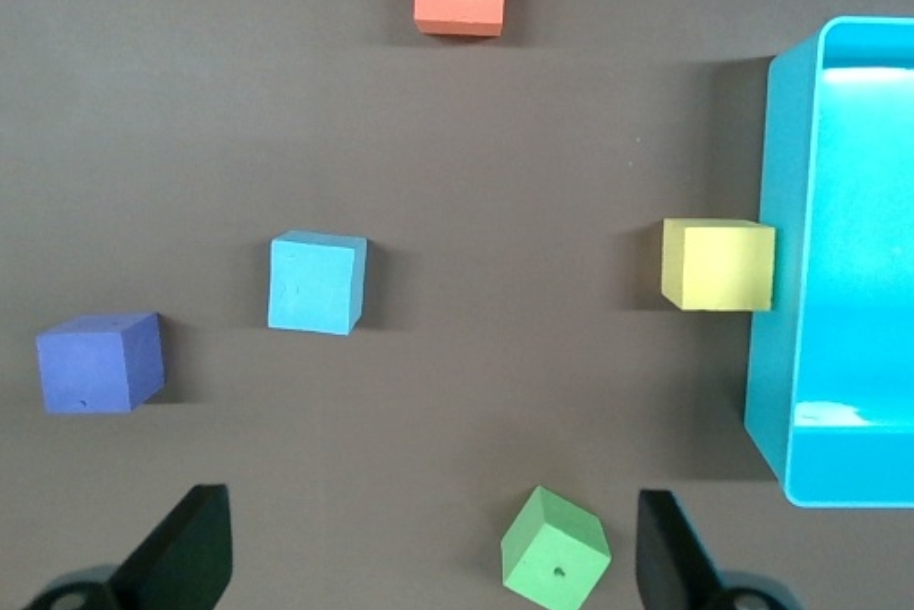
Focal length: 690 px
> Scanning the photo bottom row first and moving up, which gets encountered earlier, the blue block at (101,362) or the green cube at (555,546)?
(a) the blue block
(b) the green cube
b
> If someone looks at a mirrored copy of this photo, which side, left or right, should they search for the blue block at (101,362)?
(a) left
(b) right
b
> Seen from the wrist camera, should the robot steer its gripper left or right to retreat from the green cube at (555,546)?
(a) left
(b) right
a
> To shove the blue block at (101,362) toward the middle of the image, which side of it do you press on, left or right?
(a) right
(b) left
b
